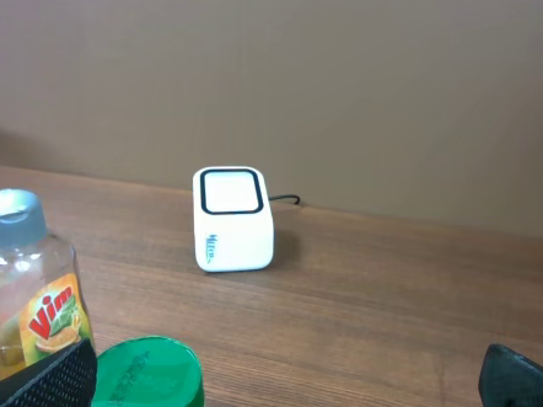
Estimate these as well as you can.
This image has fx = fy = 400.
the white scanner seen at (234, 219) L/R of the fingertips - Left.
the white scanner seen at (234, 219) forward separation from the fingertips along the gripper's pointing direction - 0.333 meters.
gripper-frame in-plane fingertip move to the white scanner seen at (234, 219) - Left: 0.063 meters / down: 0.118 meters.
